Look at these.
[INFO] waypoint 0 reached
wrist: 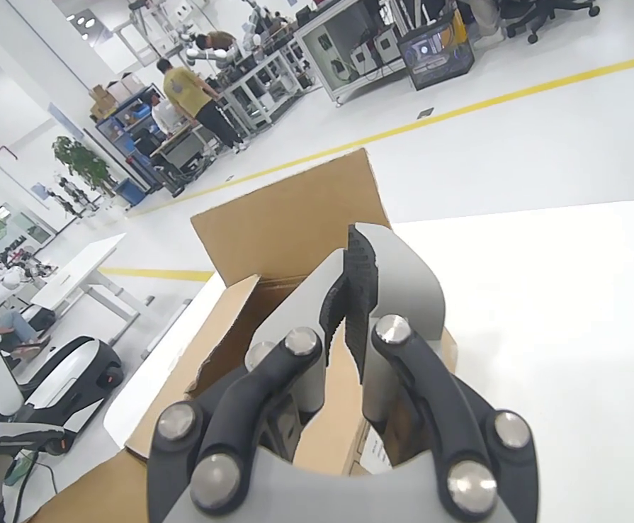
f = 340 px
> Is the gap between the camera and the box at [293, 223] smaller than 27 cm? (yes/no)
No
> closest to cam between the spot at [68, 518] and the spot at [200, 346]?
Going with the spot at [68, 518].
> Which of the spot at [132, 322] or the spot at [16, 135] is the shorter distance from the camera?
Looks like the spot at [132, 322].
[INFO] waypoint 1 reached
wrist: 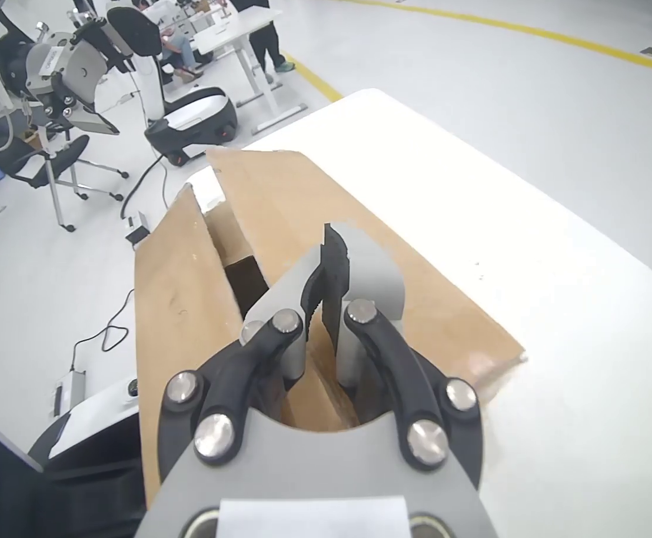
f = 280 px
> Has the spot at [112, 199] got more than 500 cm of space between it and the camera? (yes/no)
No
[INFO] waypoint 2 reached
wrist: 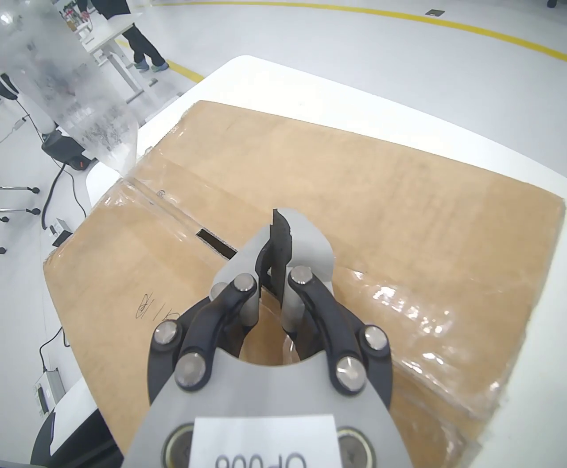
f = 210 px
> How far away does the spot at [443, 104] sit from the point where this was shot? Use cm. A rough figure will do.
About 111 cm.
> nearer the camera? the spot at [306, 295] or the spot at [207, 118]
The spot at [306, 295].
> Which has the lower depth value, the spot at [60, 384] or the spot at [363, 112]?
the spot at [363, 112]
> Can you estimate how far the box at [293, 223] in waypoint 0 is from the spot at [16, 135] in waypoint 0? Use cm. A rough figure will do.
It's about 754 cm.
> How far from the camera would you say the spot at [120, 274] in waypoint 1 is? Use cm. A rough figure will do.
Maybe 159 cm.
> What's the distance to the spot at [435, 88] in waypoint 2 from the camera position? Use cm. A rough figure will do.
I'd say 118 cm.
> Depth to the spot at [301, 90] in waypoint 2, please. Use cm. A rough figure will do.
It's 45 cm away.
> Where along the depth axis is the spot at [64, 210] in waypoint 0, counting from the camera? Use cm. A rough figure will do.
I'd estimate 606 cm.
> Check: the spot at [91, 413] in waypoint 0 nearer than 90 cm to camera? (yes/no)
No
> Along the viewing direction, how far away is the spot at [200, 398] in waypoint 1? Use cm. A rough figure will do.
It's roughly 7 cm from the lens.
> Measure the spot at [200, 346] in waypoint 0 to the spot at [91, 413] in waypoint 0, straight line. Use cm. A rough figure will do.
Best guess: 220 cm.
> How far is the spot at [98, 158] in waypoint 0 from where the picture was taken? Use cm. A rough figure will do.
The camera is 541 cm from the spot at [98, 158] in waypoint 0.
